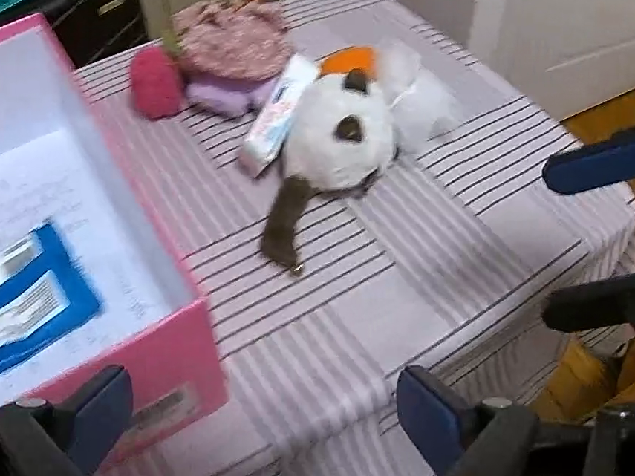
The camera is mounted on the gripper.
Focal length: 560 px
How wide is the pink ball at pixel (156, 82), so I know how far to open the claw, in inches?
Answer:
Probably around 1.7 inches.
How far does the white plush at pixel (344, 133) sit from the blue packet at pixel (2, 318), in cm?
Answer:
About 23.8 centimetres, straight-line.
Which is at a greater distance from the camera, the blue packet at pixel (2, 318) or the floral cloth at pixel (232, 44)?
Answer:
The floral cloth is deeper.
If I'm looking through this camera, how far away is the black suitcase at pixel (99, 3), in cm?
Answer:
That's 90.9 centimetres.
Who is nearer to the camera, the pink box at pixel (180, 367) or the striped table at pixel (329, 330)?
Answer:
Going with the pink box.
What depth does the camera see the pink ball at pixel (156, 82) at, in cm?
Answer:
Looks like 40.9 centimetres.
